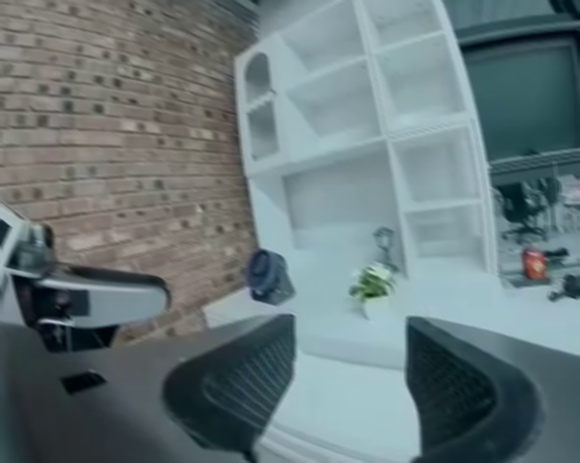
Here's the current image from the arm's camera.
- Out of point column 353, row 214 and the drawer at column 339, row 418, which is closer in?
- The drawer at column 339, row 418, by the look of it.
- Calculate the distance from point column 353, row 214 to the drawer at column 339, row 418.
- That's roughly 89.4 cm.
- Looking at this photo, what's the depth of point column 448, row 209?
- I'd estimate 83.3 cm.
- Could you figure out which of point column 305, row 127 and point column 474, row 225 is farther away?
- Point column 305, row 127 sits farther back.
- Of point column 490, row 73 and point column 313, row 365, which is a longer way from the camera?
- I'd go with point column 490, row 73.
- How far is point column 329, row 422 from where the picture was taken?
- Close to 42.3 cm.
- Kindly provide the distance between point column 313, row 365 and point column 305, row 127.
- Around 96.4 cm.
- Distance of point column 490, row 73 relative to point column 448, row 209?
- My estimate is 90.2 cm.
